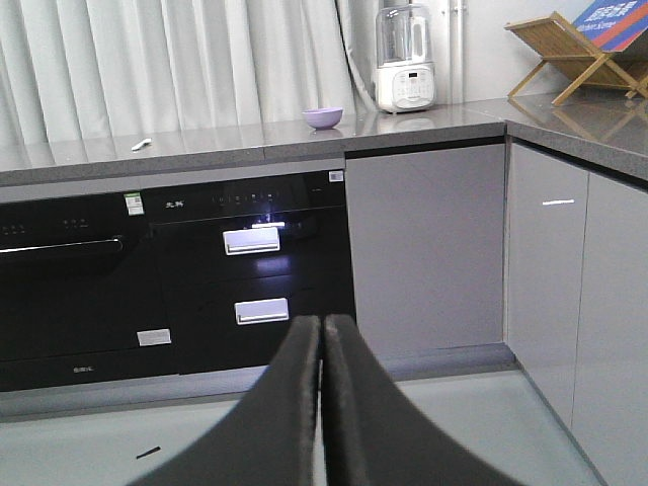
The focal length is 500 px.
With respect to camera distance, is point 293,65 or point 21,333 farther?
point 293,65

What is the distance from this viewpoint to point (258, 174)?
4.809 ft

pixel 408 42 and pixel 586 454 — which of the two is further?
pixel 408 42

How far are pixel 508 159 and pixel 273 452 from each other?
4.930ft

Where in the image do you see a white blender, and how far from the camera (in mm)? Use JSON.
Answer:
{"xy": [404, 61], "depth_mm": 1840}

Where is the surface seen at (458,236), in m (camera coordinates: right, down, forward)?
(0.405, 0.030, 1.545)

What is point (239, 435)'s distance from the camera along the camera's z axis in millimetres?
70

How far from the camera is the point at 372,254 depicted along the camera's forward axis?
155.8cm

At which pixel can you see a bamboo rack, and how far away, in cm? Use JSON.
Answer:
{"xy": [567, 52], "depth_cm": 165.5}

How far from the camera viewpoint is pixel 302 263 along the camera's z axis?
1563 millimetres

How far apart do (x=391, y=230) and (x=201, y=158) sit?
0.593 m

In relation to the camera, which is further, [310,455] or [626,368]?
[626,368]

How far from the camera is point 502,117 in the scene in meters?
1.480

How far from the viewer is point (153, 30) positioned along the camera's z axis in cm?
193.1

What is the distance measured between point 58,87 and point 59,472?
138.1 centimetres

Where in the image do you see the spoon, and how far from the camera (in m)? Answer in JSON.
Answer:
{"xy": [140, 145], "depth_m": 1.634}

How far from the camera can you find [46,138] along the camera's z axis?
6.784 ft

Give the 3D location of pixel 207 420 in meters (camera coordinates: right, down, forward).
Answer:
(-0.371, 0.613, 1.610)

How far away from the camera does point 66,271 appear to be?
1.533 m

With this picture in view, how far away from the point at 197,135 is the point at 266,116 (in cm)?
34.2

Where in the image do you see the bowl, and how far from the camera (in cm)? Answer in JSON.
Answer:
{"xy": [322, 118], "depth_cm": 161.0}
